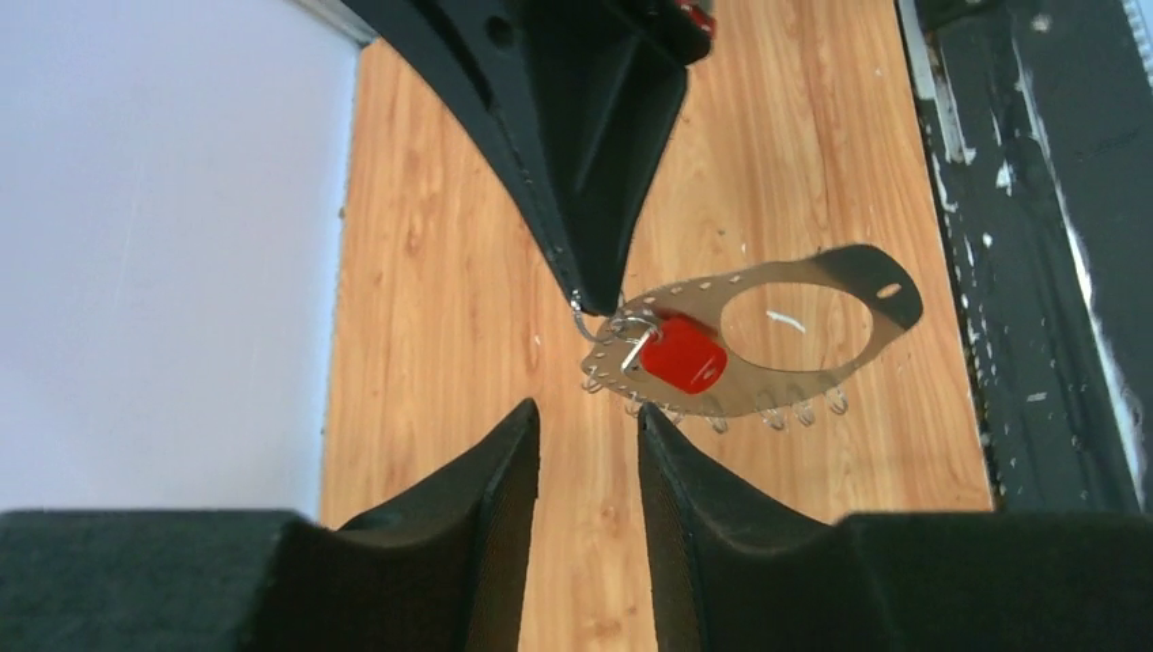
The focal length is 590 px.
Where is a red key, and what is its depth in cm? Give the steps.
Position in the image: (683, 356)
Edge pixels: (665, 381), (705, 333)
Span in pixels = sqrt((705 - 665)**2 + (381 - 333)**2) = 62 px
Physical span ~ 2.1 cm
Depth = focal length * physical span / span in pixels = 590 * 2.1 / 62 = 20.0 cm
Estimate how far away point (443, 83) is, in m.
0.159
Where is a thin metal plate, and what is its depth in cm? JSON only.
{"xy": [690, 298], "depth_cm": 18.6}
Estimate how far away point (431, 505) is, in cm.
8.0
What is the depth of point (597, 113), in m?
0.168
